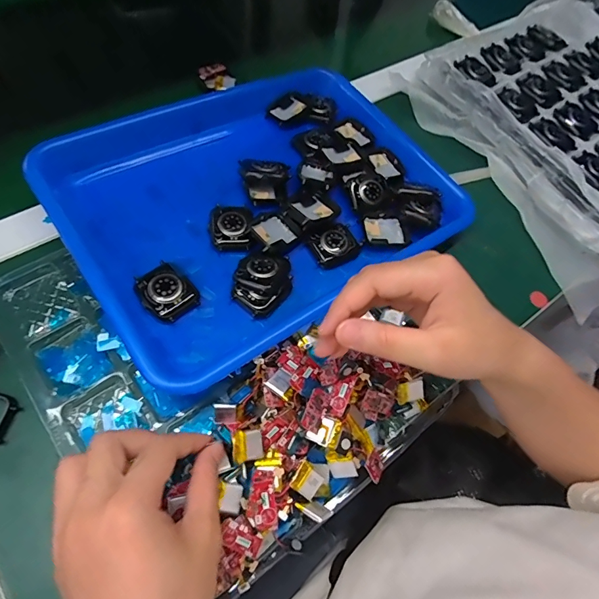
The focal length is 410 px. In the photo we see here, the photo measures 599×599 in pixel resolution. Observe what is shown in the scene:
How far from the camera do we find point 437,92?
47.1 cm

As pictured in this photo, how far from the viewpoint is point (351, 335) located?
0.23m

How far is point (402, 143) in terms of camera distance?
0.41 m

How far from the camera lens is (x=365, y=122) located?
435 millimetres

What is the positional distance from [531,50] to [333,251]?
13.64 inches

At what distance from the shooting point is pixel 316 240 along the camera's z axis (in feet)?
1.15

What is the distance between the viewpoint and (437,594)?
0.25 metres

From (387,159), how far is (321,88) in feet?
0.36

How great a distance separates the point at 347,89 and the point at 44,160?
30.0 cm

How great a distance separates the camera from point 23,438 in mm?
279

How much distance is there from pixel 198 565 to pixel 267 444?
0.09m

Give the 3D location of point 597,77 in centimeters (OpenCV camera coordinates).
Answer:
(32.6, -24.2, 44.6)

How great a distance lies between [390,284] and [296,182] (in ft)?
0.58

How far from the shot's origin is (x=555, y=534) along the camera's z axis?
9.37 inches

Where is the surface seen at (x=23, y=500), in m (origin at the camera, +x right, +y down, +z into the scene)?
(-0.180, 0.131, 0.265)

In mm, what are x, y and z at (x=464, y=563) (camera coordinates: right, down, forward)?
(104, 166, 256)

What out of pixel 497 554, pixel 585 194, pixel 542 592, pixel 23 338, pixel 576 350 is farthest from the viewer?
pixel 576 350

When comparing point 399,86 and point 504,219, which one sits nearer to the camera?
point 504,219

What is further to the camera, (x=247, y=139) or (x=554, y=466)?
(x=247, y=139)

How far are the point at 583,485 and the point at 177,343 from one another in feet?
1.04

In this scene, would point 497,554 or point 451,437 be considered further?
point 451,437

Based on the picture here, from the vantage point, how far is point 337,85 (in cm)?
43.8

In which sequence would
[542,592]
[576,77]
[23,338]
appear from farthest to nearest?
[576,77] → [23,338] → [542,592]
